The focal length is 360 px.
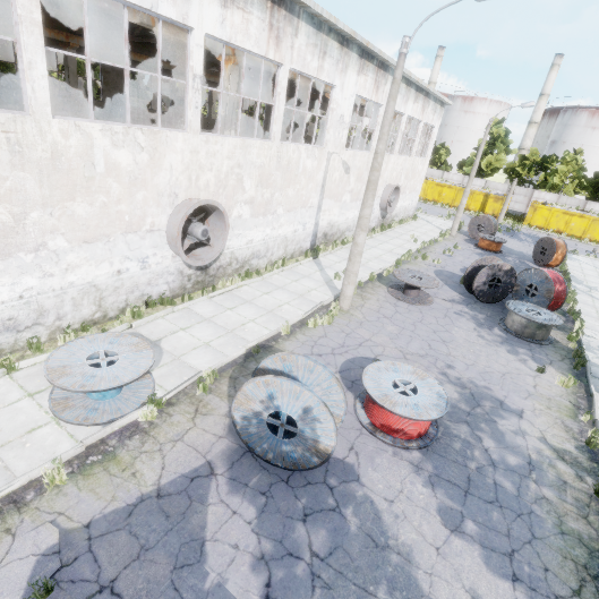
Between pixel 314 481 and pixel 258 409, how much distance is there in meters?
1.80

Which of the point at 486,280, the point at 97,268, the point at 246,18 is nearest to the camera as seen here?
the point at 97,268

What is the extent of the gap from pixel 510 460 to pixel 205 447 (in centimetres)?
680

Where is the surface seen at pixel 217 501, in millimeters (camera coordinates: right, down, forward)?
(-1409, 3481, 6443)

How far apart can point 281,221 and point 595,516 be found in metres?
13.7

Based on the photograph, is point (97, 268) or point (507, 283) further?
point (507, 283)

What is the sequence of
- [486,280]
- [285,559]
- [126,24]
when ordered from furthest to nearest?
[486,280] > [126,24] > [285,559]

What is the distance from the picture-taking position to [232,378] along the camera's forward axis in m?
9.37

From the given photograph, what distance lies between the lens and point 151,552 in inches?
220

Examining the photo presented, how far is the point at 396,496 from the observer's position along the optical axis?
23.2 feet

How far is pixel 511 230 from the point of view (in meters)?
36.8

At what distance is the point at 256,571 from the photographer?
18.3ft

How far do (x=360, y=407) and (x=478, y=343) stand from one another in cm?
658

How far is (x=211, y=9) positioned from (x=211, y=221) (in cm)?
607

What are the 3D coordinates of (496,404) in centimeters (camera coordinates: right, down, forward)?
(549, 291, 1012)

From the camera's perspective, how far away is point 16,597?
4.88 meters

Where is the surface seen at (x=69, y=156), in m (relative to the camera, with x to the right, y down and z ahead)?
(-5.25, -3.28, 8.24)

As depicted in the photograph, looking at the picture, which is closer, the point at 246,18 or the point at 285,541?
the point at 285,541

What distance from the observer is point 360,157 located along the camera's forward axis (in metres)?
20.5

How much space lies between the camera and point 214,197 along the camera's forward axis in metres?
12.4

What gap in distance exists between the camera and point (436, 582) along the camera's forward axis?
5.82 meters

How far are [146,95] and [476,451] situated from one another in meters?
47.6
